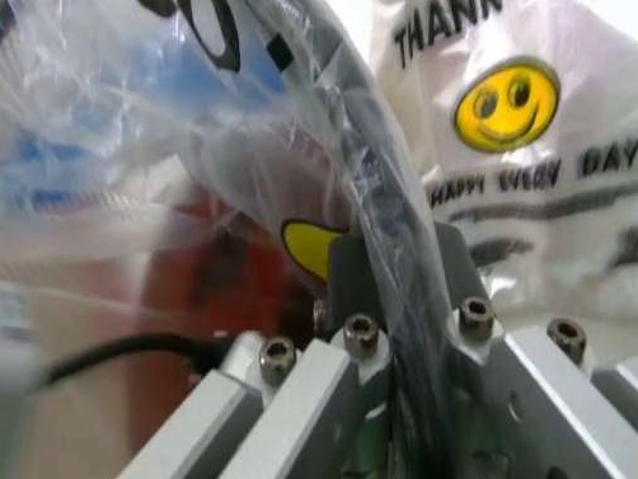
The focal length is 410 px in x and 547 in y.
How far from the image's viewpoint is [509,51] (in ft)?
1.215

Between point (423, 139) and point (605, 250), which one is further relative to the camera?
point (423, 139)

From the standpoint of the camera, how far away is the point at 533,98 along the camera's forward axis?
1.180ft

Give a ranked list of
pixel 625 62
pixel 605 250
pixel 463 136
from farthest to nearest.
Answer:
1. pixel 463 136
2. pixel 605 250
3. pixel 625 62

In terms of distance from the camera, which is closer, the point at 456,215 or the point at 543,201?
the point at 543,201

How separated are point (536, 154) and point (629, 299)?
0.421 feet

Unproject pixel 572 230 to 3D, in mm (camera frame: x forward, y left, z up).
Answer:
(369, -236, 6)

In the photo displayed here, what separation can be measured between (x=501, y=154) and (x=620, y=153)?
0.331ft

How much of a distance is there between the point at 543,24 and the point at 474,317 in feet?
1.068

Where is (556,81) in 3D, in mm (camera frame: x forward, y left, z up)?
(338, -204, 101)

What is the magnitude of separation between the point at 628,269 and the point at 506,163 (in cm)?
12.6

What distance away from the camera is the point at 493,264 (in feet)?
1.486

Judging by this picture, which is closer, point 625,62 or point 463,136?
point 625,62

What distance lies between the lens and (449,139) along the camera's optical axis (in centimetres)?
43.5

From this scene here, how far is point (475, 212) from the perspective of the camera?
44.5 cm

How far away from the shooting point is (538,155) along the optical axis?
366 millimetres

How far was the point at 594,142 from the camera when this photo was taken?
0.332 metres

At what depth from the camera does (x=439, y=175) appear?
17.94 inches

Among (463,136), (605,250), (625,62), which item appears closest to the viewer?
(625,62)

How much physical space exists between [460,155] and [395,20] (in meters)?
0.126

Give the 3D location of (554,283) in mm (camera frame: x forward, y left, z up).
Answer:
(401, -237, -34)

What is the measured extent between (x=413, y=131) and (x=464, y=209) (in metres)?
0.088

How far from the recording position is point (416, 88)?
431 millimetres
